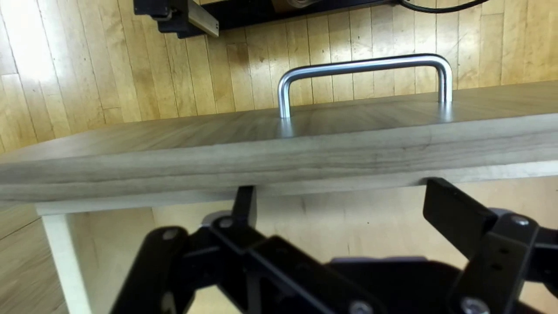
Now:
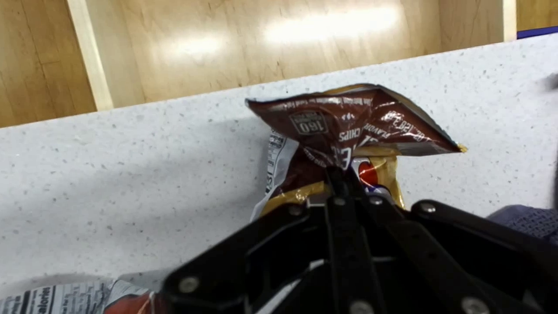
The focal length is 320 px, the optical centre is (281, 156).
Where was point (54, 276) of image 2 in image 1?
out of view
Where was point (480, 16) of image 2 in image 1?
out of view
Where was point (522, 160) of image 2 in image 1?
out of view
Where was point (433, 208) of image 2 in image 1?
on the gripper
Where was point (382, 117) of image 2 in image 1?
out of view
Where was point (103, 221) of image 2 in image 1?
out of view
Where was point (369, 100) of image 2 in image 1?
out of view
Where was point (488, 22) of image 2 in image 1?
out of view
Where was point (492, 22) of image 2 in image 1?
out of view
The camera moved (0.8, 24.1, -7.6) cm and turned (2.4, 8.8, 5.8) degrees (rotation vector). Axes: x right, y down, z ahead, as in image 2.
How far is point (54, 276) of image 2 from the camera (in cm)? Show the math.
In image 1: out of view, so can't triangulate
Estimated depth ≈ 20.2 cm
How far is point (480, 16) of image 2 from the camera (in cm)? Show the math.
In image 1: out of view, so can't triangulate
Estimated depth ≈ 31.8 cm
